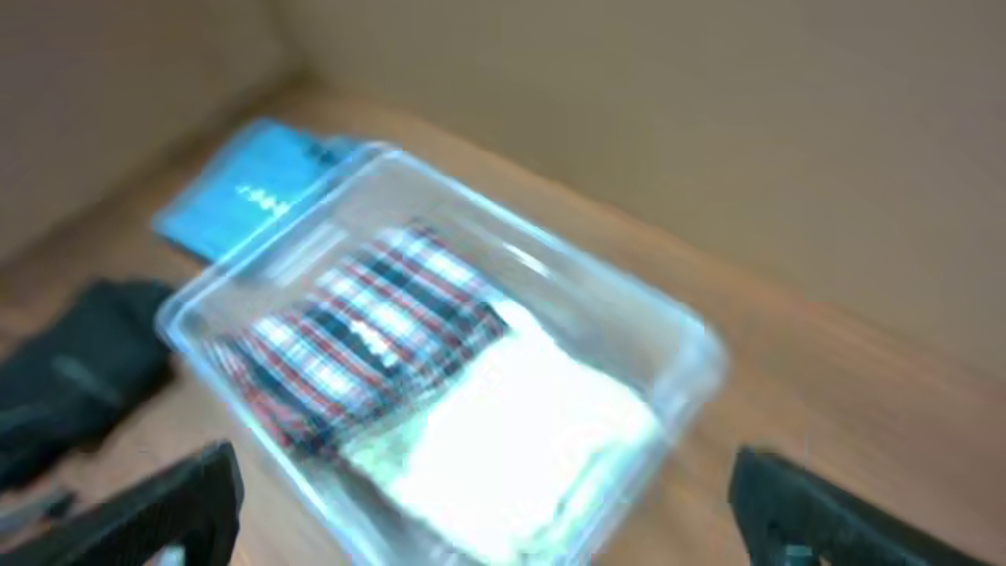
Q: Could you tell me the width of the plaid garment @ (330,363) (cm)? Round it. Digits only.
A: 22
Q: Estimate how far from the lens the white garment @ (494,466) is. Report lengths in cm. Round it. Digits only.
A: 42
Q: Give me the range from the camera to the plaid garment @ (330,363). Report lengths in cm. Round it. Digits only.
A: 43
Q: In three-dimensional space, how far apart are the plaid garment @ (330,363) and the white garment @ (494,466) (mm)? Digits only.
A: 162
